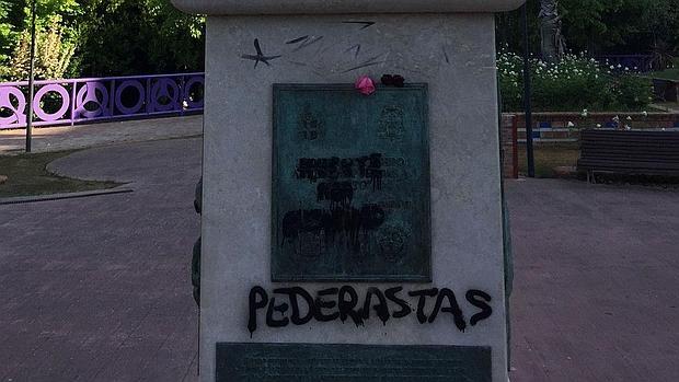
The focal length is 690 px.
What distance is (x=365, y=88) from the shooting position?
3.03 m

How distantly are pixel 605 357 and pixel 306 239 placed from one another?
2706 mm

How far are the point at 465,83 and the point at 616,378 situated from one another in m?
2.40

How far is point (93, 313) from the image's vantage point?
5.72 meters

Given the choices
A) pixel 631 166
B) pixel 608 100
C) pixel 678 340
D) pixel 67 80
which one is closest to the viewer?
pixel 678 340

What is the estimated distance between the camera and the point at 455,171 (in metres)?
3.04

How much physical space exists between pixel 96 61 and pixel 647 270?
881 inches

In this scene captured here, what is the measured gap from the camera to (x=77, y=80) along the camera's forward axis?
22312 mm

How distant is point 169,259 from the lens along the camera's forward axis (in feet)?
24.7

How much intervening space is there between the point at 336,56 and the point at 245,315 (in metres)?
1.22

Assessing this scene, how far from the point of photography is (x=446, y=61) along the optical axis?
3.04m

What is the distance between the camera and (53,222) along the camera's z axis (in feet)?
31.2

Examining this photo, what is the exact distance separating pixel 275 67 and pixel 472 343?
1483mm

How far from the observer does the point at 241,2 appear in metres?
2.96

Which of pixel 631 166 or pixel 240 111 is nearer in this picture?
pixel 240 111

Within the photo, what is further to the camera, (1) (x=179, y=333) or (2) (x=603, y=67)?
(2) (x=603, y=67)

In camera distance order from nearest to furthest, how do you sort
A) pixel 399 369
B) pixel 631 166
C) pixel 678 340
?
pixel 399 369
pixel 678 340
pixel 631 166

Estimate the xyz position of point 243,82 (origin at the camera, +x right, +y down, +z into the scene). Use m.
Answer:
(-0.42, -0.48, 3.05)

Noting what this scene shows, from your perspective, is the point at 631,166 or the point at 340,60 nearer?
the point at 340,60

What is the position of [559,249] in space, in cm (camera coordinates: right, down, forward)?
(250, 66, 790)

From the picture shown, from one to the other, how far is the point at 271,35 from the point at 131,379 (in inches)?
98.5

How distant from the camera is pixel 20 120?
2156 centimetres

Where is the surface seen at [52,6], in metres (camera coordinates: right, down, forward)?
(-9.20, -5.92, 22.20)
